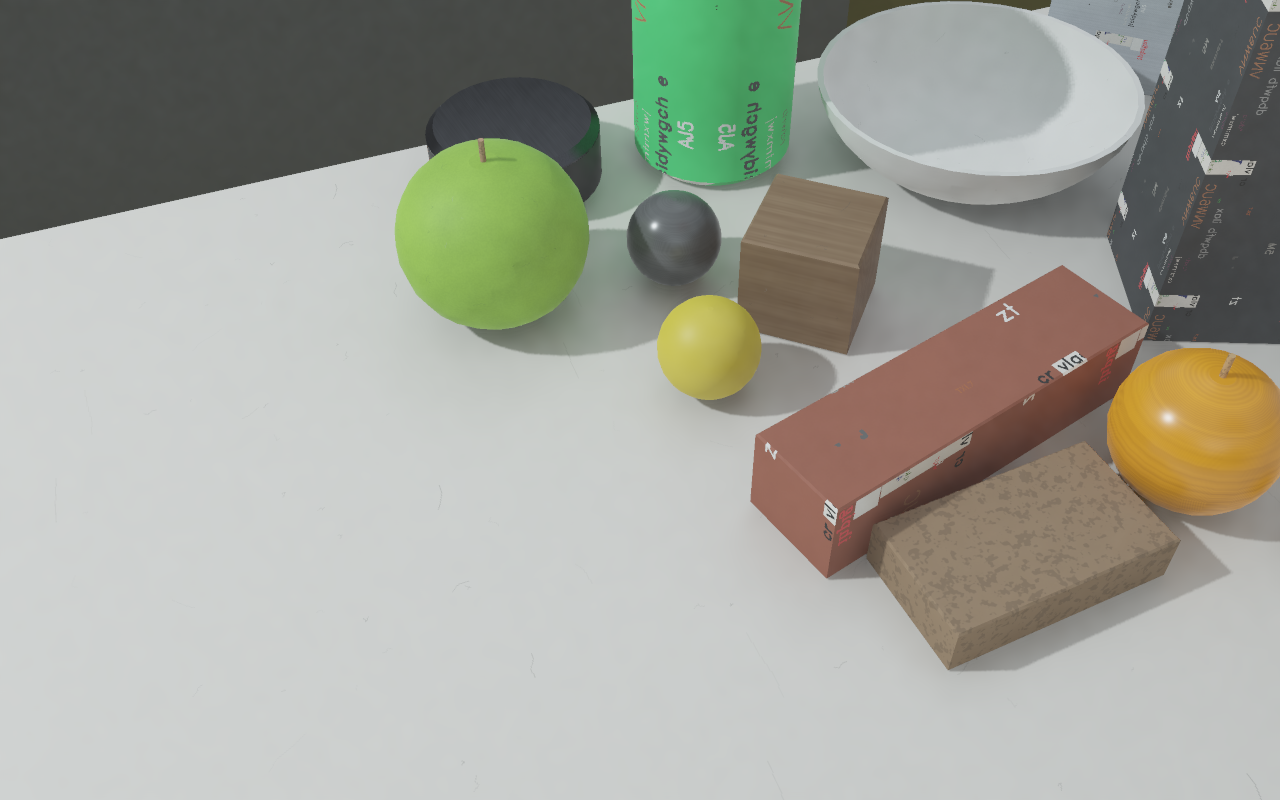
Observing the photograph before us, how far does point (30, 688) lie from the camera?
1.384 ft

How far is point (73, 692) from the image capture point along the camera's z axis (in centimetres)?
42.0

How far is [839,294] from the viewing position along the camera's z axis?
506 millimetres

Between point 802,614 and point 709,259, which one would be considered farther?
point 709,259

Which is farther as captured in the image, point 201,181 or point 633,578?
point 201,181

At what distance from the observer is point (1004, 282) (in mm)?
560

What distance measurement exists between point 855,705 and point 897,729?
16 millimetres

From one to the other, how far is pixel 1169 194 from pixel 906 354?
137 mm

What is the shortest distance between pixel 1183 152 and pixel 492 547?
0.315 meters

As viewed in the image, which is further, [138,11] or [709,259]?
[138,11]

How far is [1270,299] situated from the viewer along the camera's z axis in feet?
1.677

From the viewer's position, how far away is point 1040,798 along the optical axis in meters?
0.389

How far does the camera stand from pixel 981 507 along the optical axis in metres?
0.442

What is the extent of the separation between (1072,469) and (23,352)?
441 mm

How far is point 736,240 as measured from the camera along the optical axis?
23.00 inches

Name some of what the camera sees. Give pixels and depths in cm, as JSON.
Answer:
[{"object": "cube", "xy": [811, 261], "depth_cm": 50.0}, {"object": "box", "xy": [1019, 552], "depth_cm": 42.8}]

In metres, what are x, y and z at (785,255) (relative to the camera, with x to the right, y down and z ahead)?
(0.060, -0.059, 0.502)

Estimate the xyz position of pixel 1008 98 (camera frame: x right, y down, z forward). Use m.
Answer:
(0.195, -0.160, 0.649)
